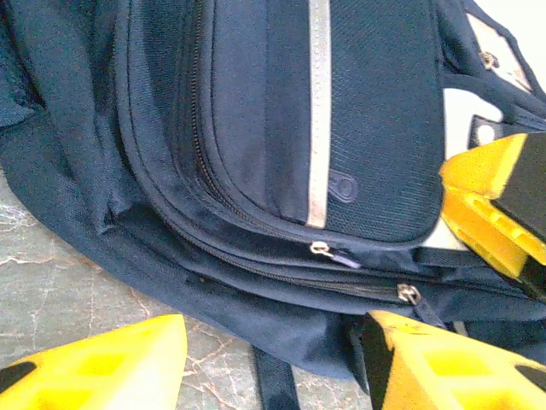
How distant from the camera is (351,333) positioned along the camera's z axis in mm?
209

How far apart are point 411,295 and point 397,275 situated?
0.017 m

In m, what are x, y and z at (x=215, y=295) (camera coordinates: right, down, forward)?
(-0.028, 0.048, 0.178)

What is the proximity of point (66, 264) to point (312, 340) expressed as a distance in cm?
13.9

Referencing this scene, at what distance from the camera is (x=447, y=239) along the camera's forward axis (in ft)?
0.682

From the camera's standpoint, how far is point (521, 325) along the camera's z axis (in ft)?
0.841

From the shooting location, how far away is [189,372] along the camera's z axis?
0.179 m

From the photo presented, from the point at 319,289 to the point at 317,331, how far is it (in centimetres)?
2.8

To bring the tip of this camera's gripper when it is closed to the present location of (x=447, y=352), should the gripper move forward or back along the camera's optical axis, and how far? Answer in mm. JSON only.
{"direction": "back", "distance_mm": 24}

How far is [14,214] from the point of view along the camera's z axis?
0.515 feet

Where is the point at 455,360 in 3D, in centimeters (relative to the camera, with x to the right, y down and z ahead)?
(3.9, 3.3, 7.0)

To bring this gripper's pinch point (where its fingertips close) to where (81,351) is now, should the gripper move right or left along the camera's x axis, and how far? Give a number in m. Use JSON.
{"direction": "left", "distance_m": 0.042}

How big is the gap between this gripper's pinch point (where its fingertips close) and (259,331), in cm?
10.1

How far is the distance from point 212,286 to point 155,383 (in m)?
0.105

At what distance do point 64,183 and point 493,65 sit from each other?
0.318m

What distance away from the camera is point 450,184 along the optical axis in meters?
0.167

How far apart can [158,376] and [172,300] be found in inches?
3.98

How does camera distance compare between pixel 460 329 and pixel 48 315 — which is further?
pixel 460 329

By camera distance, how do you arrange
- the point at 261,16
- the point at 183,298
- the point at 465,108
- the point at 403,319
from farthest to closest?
the point at 465,108
the point at 183,298
the point at 261,16
the point at 403,319

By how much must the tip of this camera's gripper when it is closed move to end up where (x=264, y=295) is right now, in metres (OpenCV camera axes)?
(-0.004, 0.014, 0.090)

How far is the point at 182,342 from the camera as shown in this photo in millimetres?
93

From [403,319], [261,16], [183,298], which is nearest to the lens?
[403,319]

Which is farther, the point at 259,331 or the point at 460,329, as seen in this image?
the point at 460,329

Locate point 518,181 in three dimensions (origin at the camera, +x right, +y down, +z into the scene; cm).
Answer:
(10.6, -1.0, 14.2)

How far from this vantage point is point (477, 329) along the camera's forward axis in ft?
0.828

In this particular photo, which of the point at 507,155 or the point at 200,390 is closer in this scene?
the point at 507,155

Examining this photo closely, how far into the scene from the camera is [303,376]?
214 millimetres
